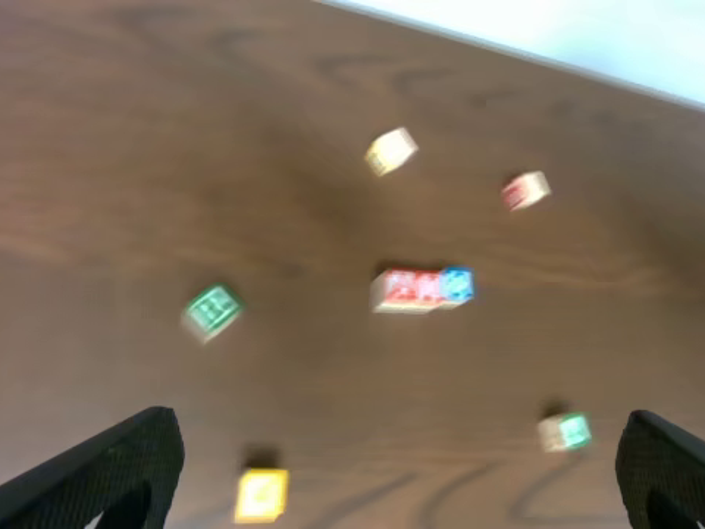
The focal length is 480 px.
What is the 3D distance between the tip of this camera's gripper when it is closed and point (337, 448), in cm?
34.0

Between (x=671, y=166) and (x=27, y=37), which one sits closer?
(x=27, y=37)

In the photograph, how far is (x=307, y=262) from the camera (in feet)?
1.504

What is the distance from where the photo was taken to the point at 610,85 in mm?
702

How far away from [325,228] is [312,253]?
3.1 cm

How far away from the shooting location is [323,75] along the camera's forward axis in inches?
21.13

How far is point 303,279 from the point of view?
1.481 feet

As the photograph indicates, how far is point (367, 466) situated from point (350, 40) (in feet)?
1.534

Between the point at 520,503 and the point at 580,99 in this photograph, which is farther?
the point at 580,99

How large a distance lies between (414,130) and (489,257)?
0.172m

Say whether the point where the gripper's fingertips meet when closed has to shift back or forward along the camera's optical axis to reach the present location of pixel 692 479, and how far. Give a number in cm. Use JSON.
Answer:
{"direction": "back", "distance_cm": 2.7}

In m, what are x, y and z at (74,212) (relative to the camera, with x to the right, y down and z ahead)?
(-0.227, -0.043, 0.411)

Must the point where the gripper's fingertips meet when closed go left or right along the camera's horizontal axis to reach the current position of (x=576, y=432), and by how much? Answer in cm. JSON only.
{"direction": "right", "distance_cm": 21.3}

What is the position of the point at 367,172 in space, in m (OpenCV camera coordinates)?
(0.017, -0.098, 0.512)

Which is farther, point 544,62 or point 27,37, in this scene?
point 544,62

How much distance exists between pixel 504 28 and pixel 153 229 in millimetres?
526

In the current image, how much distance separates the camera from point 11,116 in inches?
16.61

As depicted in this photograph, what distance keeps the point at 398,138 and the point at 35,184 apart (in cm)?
32.6

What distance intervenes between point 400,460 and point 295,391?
112mm

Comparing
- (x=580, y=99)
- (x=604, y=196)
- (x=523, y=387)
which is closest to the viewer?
(x=523, y=387)

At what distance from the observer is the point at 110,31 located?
0.475 m

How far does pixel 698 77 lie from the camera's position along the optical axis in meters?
0.734

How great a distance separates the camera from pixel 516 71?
25.34 inches

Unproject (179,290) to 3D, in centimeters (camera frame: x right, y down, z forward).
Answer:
(-14.4, 2.2, 41.6)

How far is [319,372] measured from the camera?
1.407 feet

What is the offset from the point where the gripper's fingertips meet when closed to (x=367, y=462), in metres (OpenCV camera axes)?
(0.006, 0.138, 0.320)

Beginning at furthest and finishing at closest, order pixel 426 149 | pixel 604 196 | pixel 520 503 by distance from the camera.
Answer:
pixel 604 196, pixel 426 149, pixel 520 503
